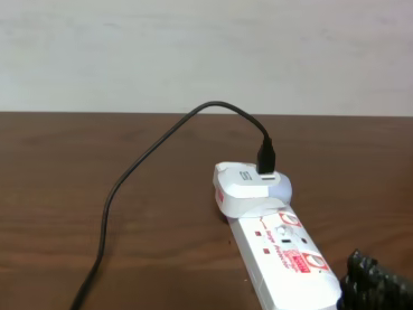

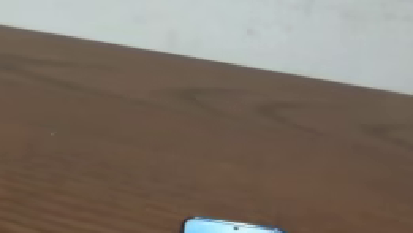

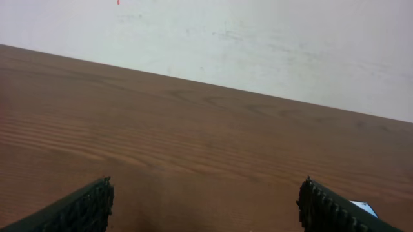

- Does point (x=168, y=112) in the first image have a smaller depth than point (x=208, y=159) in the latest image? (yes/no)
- No
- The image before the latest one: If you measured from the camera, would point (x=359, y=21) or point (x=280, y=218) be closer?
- Point (x=280, y=218)
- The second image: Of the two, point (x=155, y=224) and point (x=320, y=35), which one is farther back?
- Point (x=320, y=35)
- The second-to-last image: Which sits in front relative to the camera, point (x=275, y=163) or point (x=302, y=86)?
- Point (x=275, y=163)
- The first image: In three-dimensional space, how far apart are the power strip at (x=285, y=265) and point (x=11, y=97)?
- Roughly 49.1 cm
